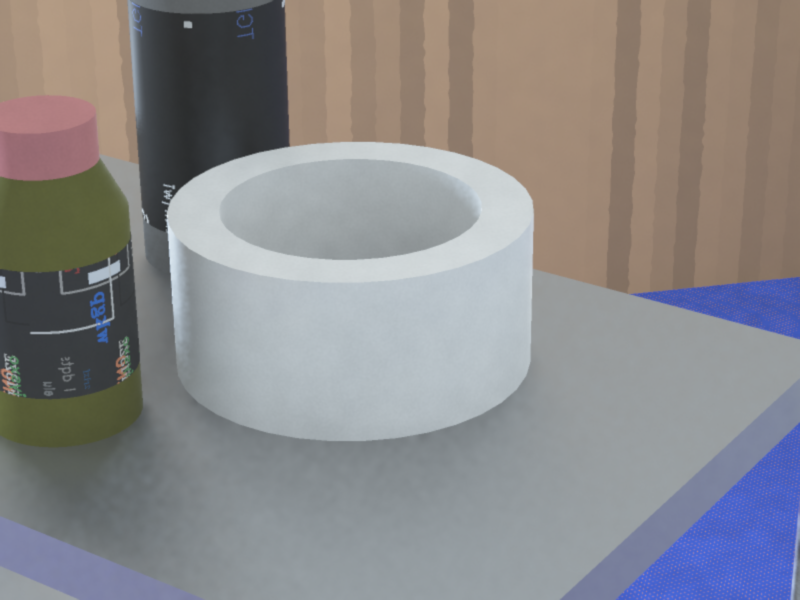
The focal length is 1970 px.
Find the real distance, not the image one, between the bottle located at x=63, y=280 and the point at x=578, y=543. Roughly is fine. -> approx. 6 inches
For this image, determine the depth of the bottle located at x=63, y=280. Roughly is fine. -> approx. 20 inches
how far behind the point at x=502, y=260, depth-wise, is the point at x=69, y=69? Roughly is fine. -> approx. 127 inches
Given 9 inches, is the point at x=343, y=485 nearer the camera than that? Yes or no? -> no
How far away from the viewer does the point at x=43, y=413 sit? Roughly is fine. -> approx. 21 inches
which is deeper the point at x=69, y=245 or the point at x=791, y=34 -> the point at x=791, y=34
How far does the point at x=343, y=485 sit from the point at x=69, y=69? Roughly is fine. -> approx. 131 inches
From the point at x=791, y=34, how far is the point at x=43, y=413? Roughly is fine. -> approx. 145 inches
